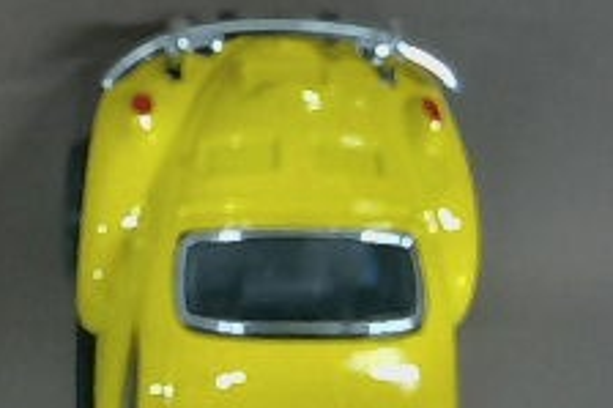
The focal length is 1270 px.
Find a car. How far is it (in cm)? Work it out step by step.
Pixel: (277, 258)
Endpoints: (91, 388), (455, 388)
Apparent span = 455 - 91 = 364 px
Actual span ≈ 4.0 cm
Depth = focal length × actual span / apparent span = 1270 × 4.0 / 364 = 14.0 cm
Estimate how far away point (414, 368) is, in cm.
13.4
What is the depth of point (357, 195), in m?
0.136
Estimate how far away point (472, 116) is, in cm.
16.4
